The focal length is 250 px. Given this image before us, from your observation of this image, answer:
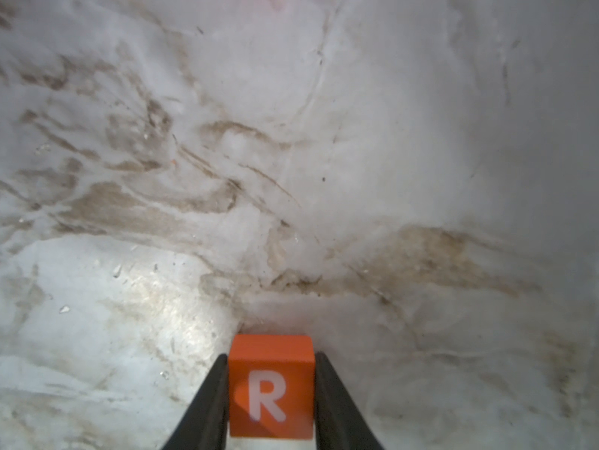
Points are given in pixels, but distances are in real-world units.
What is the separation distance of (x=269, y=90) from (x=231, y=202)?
4.0 cm

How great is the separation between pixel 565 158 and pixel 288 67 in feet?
0.33

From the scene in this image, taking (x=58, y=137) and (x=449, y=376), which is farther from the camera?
(x=449, y=376)

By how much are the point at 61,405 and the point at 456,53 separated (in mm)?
202

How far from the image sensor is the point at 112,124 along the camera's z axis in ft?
0.28

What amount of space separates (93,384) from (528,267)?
0.18m

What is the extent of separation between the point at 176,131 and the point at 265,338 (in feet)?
0.26

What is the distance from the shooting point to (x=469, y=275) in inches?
4.02

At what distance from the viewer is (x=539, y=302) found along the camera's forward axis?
105 millimetres

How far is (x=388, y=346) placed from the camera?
0.10 meters

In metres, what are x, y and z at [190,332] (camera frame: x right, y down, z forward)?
(-0.045, 0.041, 0.099)

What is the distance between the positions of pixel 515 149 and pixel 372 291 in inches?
2.67

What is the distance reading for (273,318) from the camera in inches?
3.94

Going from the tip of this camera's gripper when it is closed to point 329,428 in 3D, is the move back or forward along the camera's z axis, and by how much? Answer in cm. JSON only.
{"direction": "back", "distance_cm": 2.1}

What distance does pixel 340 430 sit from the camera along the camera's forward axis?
0.06 m

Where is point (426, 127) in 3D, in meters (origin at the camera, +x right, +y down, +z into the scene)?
(0.044, -0.032, 0.094)

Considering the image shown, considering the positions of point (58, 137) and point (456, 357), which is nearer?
point (58, 137)

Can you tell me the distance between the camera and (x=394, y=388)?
0.11 m

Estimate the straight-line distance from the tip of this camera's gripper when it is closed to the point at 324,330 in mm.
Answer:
23

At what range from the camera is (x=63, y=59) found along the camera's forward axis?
3.27 inches

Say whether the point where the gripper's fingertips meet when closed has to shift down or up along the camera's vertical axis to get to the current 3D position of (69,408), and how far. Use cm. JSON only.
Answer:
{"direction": "down", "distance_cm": 2.4}

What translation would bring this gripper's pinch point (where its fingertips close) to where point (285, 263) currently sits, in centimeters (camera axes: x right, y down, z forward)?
(0.4, -3.6, 0.3)

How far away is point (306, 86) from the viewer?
0.295 feet

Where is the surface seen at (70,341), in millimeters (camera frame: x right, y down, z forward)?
(-96, 45, 96)
